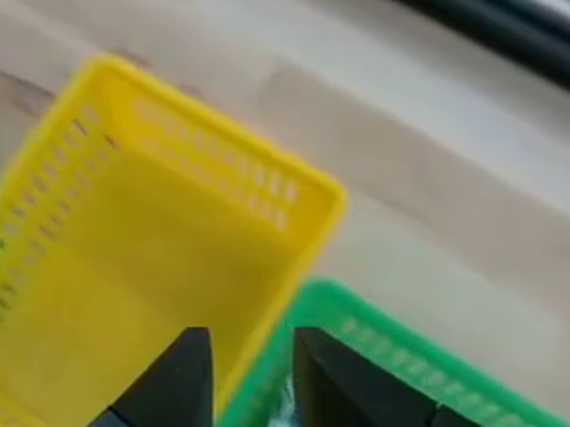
The z-distance from the camera to the surface at x=218, y=49 is 32 centimeters.
From the lens, the surface at x=382, y=235 is about 29 centimeters away.
Of the surface at x=413, y=179 and the surface at x=93, y=416, the one in front from the camera's view is the surface at x=93, y=416.
The surface at x=93, y=389 has a depth from the camera of 26 centimeters.
The estimated depth of the surface at x=264, y=264 from the camera is 28 centimeters.
